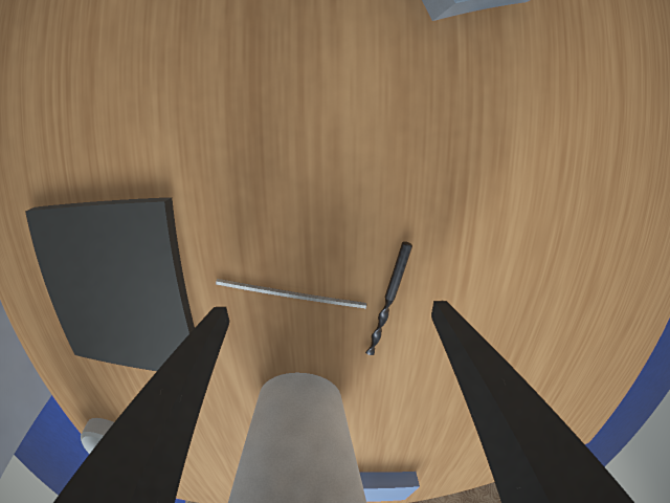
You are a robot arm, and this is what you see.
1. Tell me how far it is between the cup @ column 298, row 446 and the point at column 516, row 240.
about 14.5 cm
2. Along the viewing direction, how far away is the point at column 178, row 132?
about 11.1 cm
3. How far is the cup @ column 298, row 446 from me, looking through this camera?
about 11.5 cm
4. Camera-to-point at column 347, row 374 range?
about 16.8 cm
